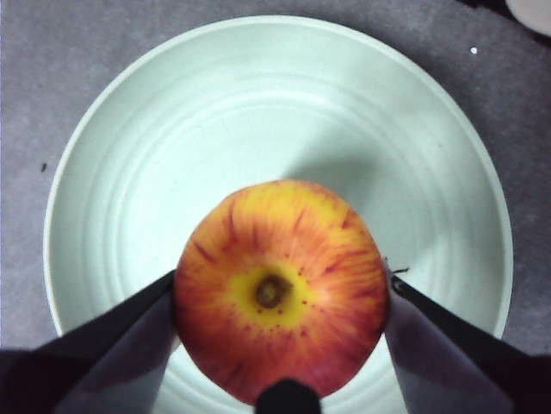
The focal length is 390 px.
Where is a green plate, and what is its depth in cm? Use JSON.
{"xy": [216, 113], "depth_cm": 18.5}
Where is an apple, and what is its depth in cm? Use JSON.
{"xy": [280, 289], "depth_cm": 10.8}
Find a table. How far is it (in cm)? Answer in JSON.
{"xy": [34, 78], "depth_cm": 20.6}
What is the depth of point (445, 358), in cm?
9.3
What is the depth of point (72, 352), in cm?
7.8
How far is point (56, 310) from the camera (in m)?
0.176
